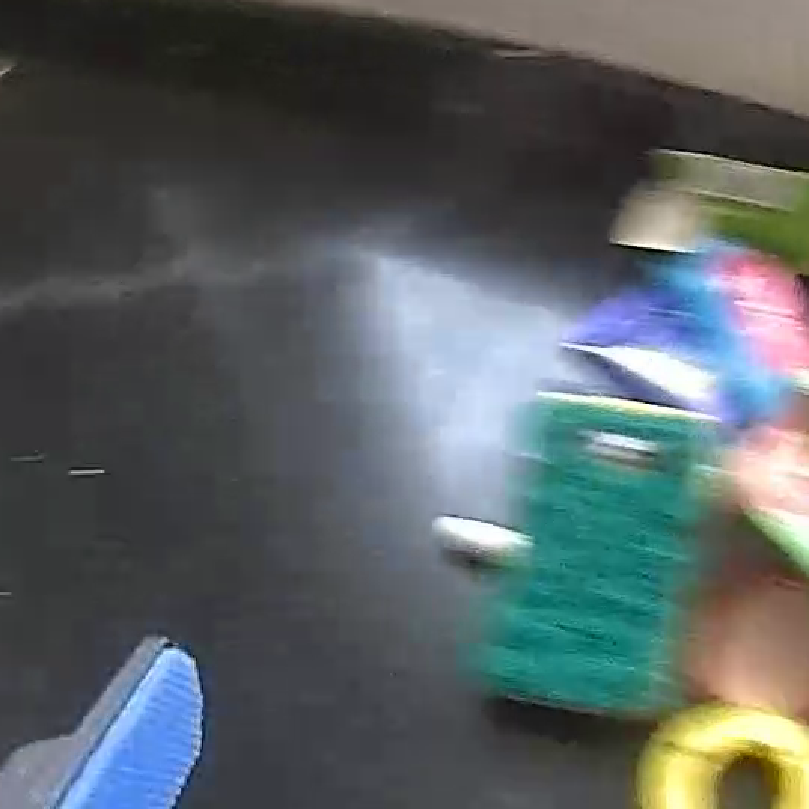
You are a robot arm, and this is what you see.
### open gripper how much for the green scouring sponge?
(A) 3.0 centimetres (B) 6.0 centimetres (C) 12.0 centimetres (D) 23.8 centimetres
(B) 6.0 centimetres

### Need to know how long the green scouring sponge is before moving on.
(A) 17.4 centimetres (B) 5.6 centimetres (C) 30.7 centimetres (D) 9.8 centimetres
(D) 9.8 centimetres

### How far does the camera sit from the green scouring sponge?
(A) 27.9 centimetres (B) 53.7 centimetres
(A) 27.9 centimetres

